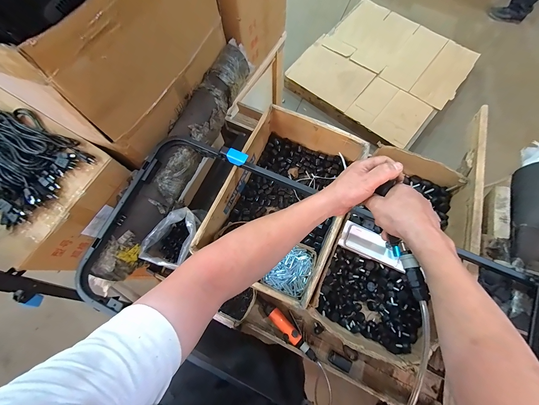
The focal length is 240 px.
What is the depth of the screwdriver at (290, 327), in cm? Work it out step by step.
Edge pixels: (257, 297), (317, 362)
Real size across the line of sight: about 27.9 cm
Size in the image = sqrt((317 - 257)^2 + (362 - 297)^2) = 88 px
Depth = focal length * real size / size in the image = 240 * 27.9 / 88 = 76.1 cm
